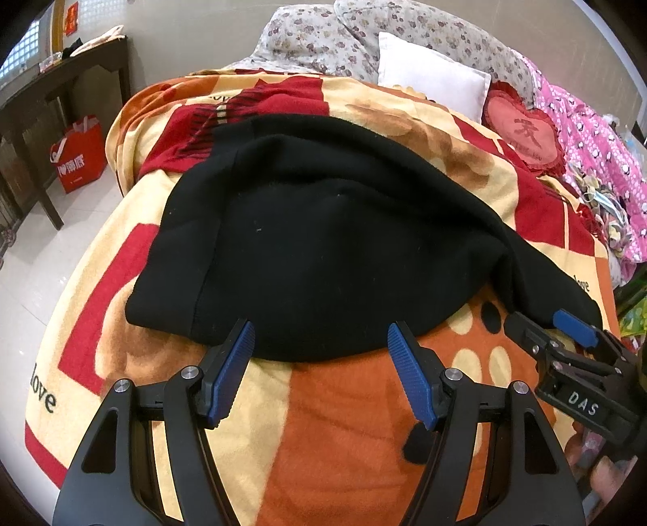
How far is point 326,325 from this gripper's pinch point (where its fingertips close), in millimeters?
19

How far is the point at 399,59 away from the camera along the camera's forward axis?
53.9cm

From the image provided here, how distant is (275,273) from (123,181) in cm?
39.1

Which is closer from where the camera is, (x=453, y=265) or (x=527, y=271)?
(x=453, y=265)

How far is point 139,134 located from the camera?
29.7 centimetres

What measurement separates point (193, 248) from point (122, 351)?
0.309ft

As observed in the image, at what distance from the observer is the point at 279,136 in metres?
0.216

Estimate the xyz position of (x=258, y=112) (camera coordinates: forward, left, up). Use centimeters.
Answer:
(24.1, 7.1, 17.4)

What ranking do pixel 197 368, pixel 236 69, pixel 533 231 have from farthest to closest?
1. pixel 236 69
2. pixel 533 231
3. pixel 197 368

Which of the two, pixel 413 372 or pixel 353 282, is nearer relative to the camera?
pixel 413 372

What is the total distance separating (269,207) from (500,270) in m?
0.200

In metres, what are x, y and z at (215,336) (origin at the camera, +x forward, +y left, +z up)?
(0.130, 0.060, -0.041)

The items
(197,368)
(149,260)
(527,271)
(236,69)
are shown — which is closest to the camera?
(197,368)

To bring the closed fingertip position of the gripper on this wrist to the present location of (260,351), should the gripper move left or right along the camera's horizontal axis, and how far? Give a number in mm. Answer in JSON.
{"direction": "left", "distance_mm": 36}

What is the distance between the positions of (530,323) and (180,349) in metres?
0.233

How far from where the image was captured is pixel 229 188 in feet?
0.669

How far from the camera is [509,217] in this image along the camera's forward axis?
0.251 meters

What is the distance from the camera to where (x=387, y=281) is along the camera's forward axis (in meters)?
0.177

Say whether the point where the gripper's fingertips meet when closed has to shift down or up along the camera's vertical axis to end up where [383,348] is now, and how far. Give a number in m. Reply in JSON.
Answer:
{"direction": "down", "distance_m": 0.022}

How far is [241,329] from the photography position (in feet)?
0.343

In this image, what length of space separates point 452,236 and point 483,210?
37 mm

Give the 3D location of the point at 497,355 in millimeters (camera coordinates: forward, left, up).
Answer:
(164, -152, -78)

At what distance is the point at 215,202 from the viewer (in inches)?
7.48

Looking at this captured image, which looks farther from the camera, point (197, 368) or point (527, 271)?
point (527, 271)

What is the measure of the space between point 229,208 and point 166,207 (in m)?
0.055

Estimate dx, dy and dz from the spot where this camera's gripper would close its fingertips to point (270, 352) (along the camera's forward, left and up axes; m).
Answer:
(0.012, 0.030, -0.018)

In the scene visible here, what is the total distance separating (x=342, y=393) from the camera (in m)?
0.140
